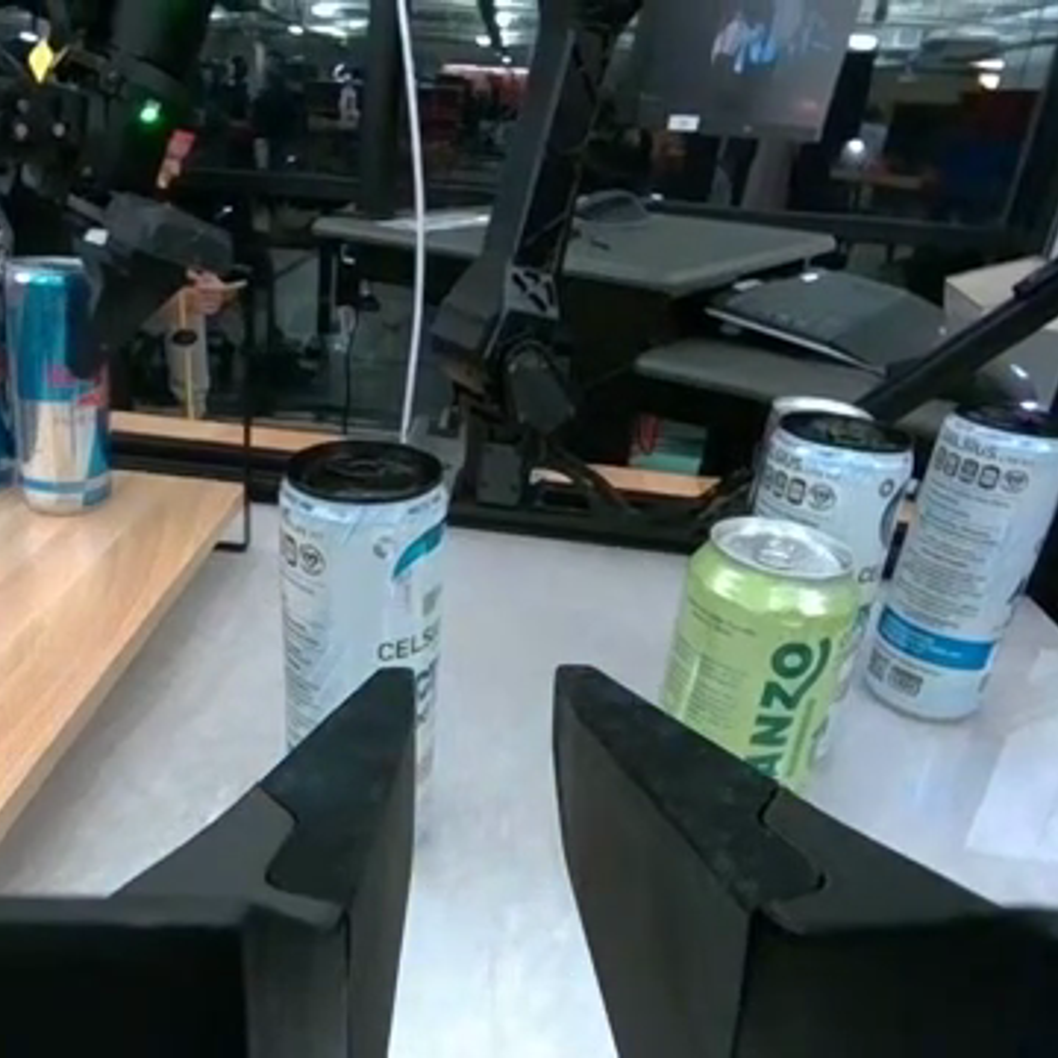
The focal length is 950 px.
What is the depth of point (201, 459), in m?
0.727
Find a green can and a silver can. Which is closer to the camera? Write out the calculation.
Green can: pixel (771, 589), depth: about 34.9 cm
Silver can: pixel (365, 495), depth: about 30.3 cm
Depths: 30.3 < 34.9
Closer: silver can
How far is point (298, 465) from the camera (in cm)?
32.2
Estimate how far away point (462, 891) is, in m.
0.359
